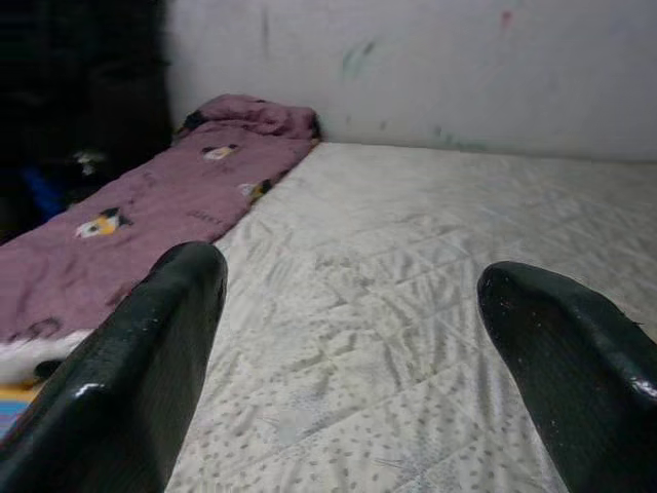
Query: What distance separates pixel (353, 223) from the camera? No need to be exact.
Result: About 0.92 m
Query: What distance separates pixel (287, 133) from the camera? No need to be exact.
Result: About 1.33 m
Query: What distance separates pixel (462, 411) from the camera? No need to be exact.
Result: About 0.51 m
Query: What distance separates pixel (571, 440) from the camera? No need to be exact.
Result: About 0.07 m
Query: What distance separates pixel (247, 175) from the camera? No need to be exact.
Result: About 1.08 m
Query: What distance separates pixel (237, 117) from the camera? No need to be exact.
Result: About 1.38 m
